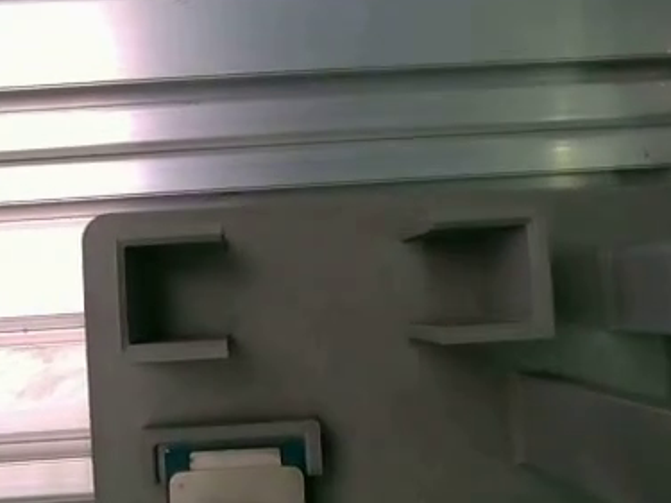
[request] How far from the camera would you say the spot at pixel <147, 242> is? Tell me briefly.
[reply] That's 196 mm.
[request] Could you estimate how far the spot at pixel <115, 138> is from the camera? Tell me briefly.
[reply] The depth is 241 mm.
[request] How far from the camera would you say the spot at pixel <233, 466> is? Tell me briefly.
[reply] 220 mm, roughly.
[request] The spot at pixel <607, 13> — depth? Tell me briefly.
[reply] Its depth is about 270 mm.
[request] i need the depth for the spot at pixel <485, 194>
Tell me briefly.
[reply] Roughly 260 mm from the viewpoint.
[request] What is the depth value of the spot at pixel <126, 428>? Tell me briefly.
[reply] Its depth is about 229 mm.
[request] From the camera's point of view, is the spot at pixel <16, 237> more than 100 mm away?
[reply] Yes.
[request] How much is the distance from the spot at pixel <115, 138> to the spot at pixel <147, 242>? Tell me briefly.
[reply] Straight line: 63 mm.
